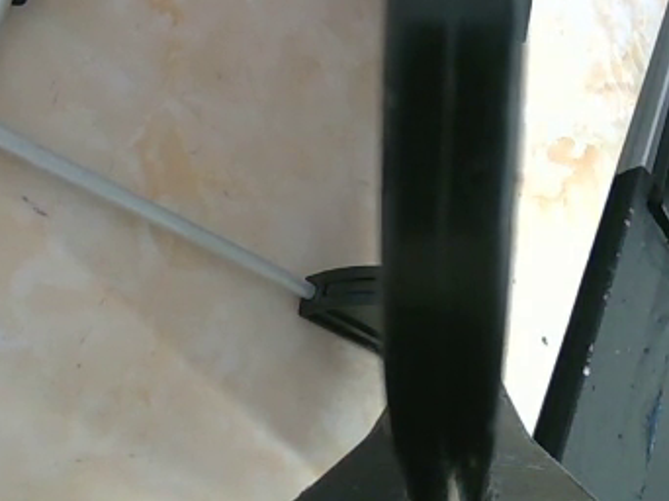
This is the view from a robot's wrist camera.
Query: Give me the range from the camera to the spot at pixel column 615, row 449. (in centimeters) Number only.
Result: 33.7
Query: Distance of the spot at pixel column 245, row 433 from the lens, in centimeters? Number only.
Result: 21.1
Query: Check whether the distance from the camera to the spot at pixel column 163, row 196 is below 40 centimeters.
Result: yes
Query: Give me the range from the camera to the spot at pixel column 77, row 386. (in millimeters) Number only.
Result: 184
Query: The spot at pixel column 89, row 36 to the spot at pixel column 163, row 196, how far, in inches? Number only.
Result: 1.7
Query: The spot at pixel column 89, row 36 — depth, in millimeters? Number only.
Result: 206
